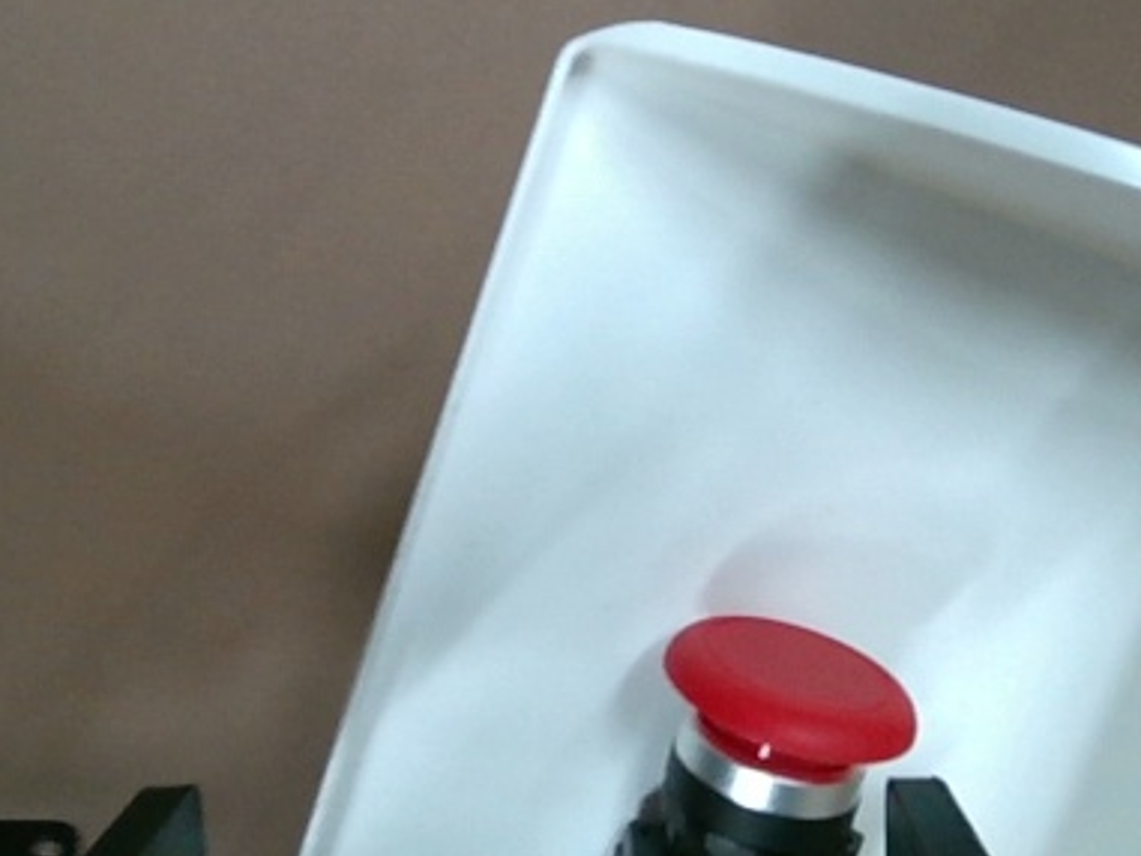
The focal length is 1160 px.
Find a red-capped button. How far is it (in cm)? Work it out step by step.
Position in the image: (783, 692)
Edge pixels: (667, 659), (912, 740)
Apparent size = sqrt((912 - 667)^2 + (740 - 659)^2) = 258 px
True size ≈ 3.6 cm
Depth = focal length * true size / apparent size = 1160 * 3.6 / 258 = 16.2 cm
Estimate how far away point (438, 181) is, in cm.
31.9
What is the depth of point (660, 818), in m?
0.184
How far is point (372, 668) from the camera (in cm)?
17.8
